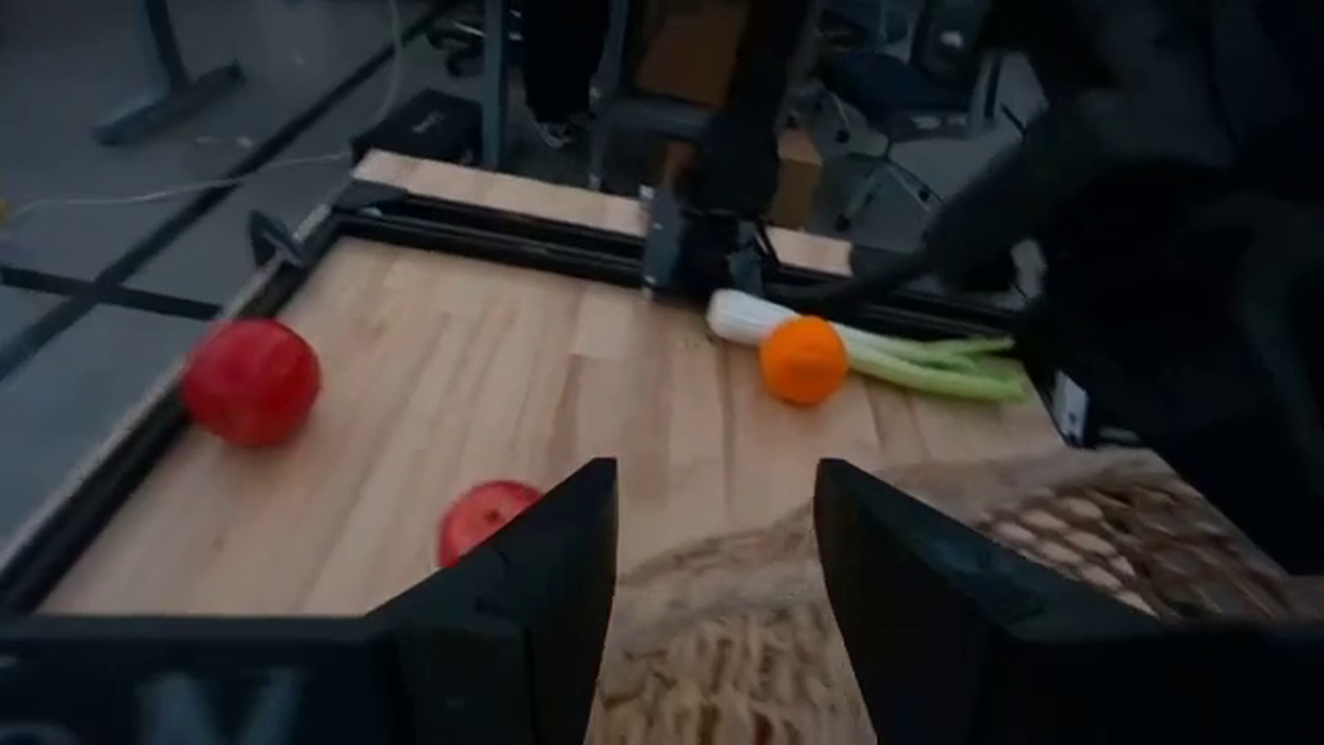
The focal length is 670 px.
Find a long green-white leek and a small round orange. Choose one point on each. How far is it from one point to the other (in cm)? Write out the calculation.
Long green-white leek: at (890, 354), depth ≈ 64.1 cm
Small round orange: at (803, 361), depth ≈ 57.4 cm
Offset in the image plane ≈ 9.8 cm
Depth offset = 64.1 - 57.4 = 6.7 cm
Straight-line distance = √(offset in the image plane² + depth offset²) = √(9.8² + 6.7²) = 11.9 cm
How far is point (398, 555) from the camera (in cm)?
42.6
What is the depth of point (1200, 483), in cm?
15.5
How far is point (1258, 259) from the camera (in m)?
0.133
